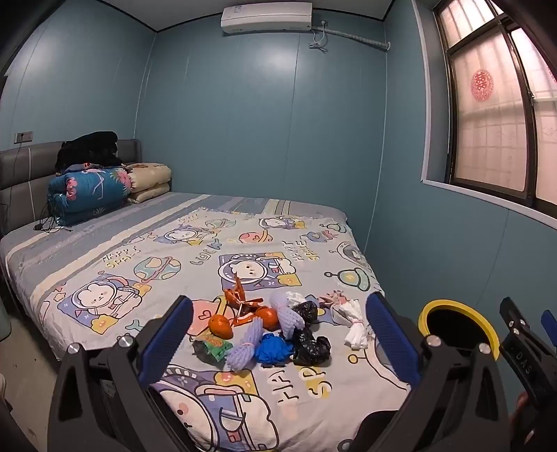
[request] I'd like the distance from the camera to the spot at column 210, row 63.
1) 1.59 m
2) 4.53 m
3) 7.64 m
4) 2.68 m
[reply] 1) 1.59 m
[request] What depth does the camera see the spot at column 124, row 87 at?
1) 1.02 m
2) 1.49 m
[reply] 2) 1.49 m
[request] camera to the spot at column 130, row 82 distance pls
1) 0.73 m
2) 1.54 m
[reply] 2) 1.54 m
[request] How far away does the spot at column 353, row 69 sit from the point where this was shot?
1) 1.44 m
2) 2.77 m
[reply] 1) 1.44 m
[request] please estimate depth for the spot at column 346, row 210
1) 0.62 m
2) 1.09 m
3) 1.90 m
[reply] 3) 1.90 m
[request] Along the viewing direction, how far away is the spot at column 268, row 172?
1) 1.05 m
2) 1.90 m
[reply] 2) 1.90 m
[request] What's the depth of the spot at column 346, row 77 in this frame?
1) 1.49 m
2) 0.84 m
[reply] 1) 1.49 m
